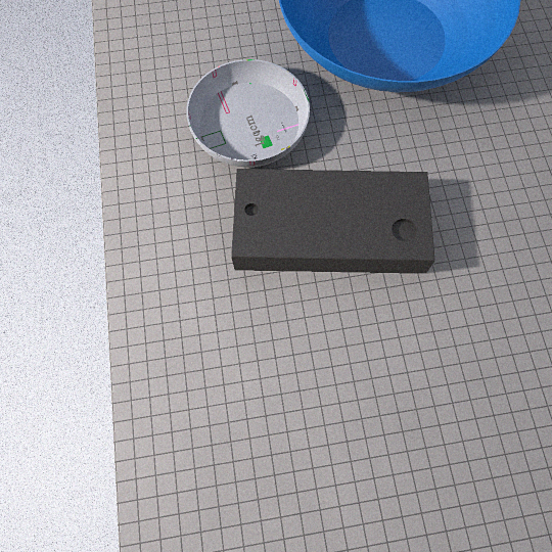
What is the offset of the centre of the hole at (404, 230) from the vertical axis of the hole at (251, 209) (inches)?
4.5
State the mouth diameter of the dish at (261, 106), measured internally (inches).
3.8
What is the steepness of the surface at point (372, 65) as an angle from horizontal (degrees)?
0
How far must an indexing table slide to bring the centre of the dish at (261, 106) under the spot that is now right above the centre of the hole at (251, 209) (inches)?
3.7
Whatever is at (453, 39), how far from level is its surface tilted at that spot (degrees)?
37
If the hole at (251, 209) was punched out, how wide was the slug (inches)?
0.4
